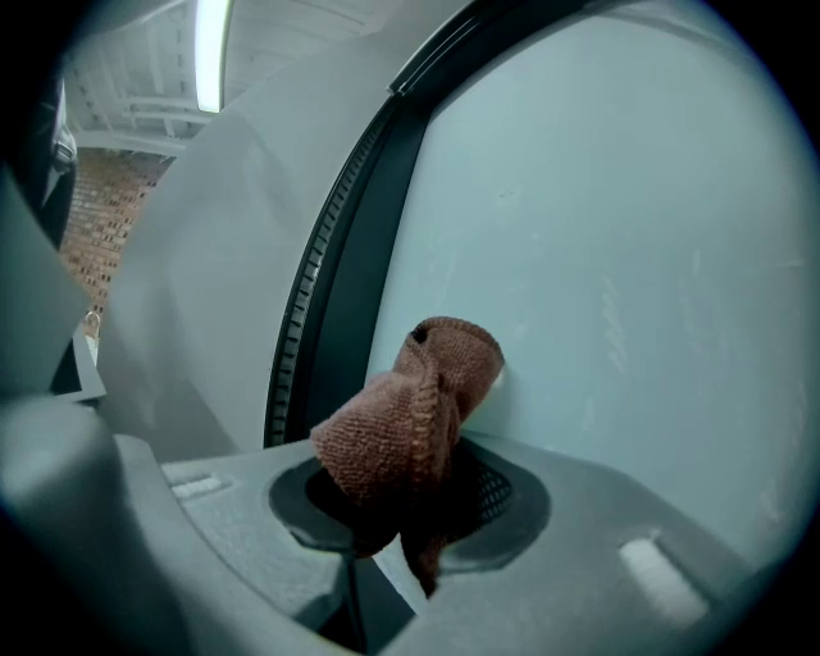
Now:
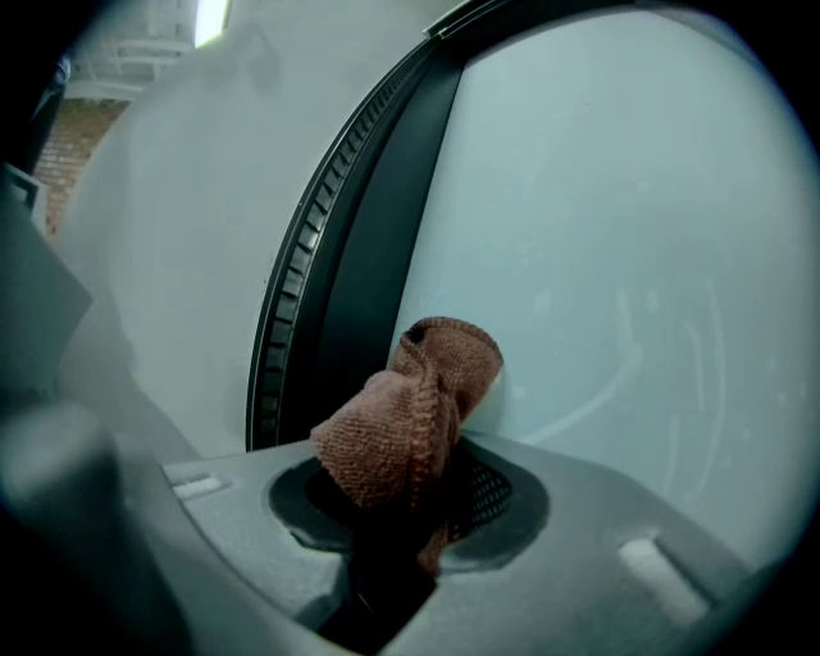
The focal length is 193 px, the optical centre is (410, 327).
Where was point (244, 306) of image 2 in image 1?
[254, 385]
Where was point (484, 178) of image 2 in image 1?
[411, 291]
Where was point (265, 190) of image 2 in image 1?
[259, 294]
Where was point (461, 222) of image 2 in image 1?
[394, 332]
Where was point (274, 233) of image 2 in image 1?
[270, 329]
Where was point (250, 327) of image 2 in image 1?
[260, 399]
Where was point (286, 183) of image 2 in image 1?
[274, 286]
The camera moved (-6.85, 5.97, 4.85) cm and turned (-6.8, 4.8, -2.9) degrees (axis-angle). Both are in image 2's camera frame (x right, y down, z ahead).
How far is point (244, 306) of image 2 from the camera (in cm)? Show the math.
Match in image 1: (254, 385)
Lens distortion: too large to triangulate
Depth by eye ≈ 14.8 cm
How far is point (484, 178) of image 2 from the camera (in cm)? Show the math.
Match in image 1: (411, 291)
Lens distortion: too large to triangulate
Depth by eye ≈ 12.1 cm
